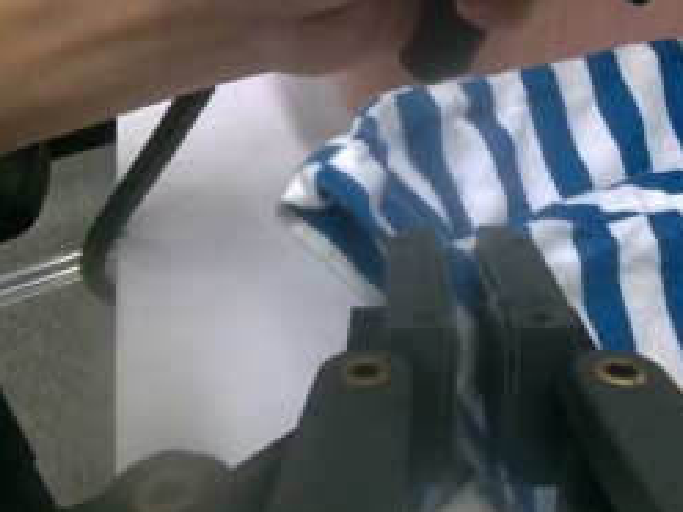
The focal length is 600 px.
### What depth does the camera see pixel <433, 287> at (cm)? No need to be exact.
I'd say 9 cm.

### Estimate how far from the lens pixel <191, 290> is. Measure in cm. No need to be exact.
25 cm or so.

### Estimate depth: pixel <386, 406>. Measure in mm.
I'd say 64 mm.

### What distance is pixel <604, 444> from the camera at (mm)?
I'd say 59 mm.

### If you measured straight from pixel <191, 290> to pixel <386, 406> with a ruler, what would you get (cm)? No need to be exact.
20 cm

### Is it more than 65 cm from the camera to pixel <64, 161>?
Yes

